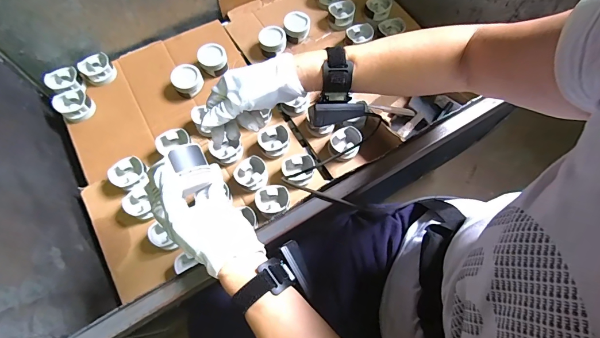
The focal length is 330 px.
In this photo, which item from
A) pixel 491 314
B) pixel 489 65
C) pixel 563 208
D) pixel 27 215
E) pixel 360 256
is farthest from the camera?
pixel 27 215

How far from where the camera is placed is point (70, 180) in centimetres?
78.6

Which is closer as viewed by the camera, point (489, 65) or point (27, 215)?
point (489, 65)

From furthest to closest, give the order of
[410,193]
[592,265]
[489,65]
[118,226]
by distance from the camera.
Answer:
[410,193]
[118,226]
[489,65]
[592,265]

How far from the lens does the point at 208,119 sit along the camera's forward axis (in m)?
0.416

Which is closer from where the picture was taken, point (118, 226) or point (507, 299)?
point (507, 299)

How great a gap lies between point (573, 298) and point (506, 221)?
7.4 cm

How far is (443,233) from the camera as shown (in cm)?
38.8

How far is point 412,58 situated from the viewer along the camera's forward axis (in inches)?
14.91

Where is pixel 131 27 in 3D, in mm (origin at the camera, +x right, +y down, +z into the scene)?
(-459, -384, 889)

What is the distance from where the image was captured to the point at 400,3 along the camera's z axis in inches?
39.50

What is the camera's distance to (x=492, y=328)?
22.9cm

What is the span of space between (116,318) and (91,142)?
60.3cm

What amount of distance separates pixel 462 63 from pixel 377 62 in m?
0.095

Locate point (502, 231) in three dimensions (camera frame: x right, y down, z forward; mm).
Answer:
(152, 47, 245)

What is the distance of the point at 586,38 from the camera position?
0.685 feet

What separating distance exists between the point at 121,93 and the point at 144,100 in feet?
0.215

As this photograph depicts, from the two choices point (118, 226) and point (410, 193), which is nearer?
point (118, 226)

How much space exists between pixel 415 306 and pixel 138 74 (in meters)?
0.882

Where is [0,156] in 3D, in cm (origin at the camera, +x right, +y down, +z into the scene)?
(-53.5, -2.2, 58.3)

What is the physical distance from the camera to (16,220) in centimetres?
54.3

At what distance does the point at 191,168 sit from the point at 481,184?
1.057 meters

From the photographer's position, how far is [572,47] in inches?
8.68
